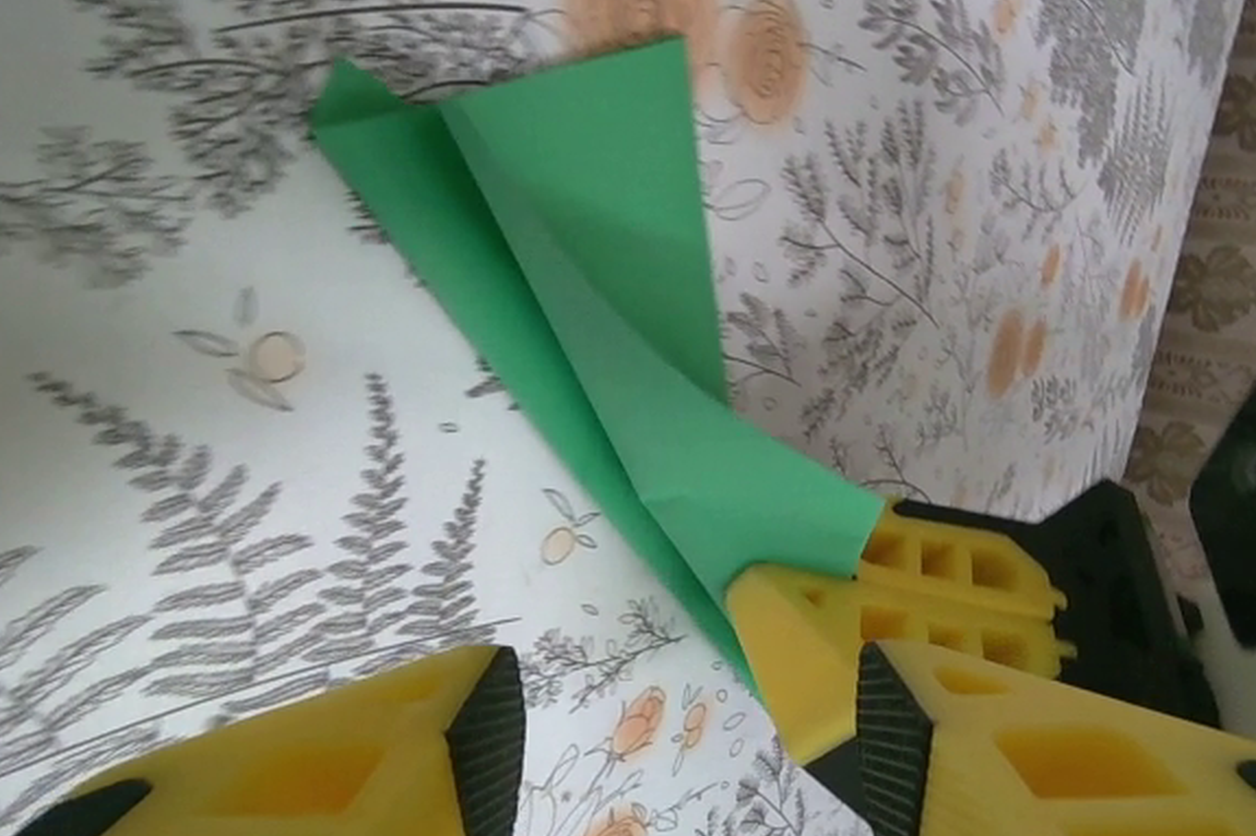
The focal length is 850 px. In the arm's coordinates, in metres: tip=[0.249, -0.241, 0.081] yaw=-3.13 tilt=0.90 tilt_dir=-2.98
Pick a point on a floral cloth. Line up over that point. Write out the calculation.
Floral cloth: pixel (256, 487)
Going straight down, the gripper lands at: (352, 504)
Error right in the picture ≈ -0.014 m
Error up in the picture ≈ 0.009 m
Picture right, in the arm's axes = (cos(yaw), sin(yaw)) = (cos(-3.13), sin(-3.13)) = (-1.000, -0.012)
Picture up, in the arm's axes = (-sin(yaw), cos(yaw)) = (0.012, -1.000)
Move = error right × picture right + error up × picture up = -0.014 × (-1.000, -0.012) + 0.009 × (0.012, -1.000) = (0.014, -0.009) m
New position = tip + move = (0.249, -0.241) + (0.014, -0.009) = (0.263, -0.250) m
Length of the move = √(0.014² + (-0.009)²) = 0.017 m
Already lined up (within 0.02 m)? 0.017 < 0.02, so yes
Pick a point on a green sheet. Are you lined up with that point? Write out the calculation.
Green sheet: pixel (538, 197)
Going straight down, the gripper lands at: (352, 504)
Error right in the picture ≈ 0.042 m
Error up in the picture ≈ 0.044 m
Picture right, in the arm's axes = (cos(yaw), sin(yaw)) = (cos(-3.13), sin(-3.13)) = (-1.000, -0.012)
Picture up, in the arm's axes = (-sin(yaw), cos(yaw)) = (0.012, -1.000)
Move = error right × picture right + error up × picture up = 0.042 × (-1.000, -0.012) + 0.044 × (0.012, -1.000) = (-0.041, -0.045) m
New position = tip + move = (0.249, -0.241) + (-0.041, -0.045) = (0.208, -0.286) m
Length of the move = √((-0.041)² + (-0.045)²) = 0.061 m
Lined up (within 0.02 m)? 0.061 ≥ 0.02, so no
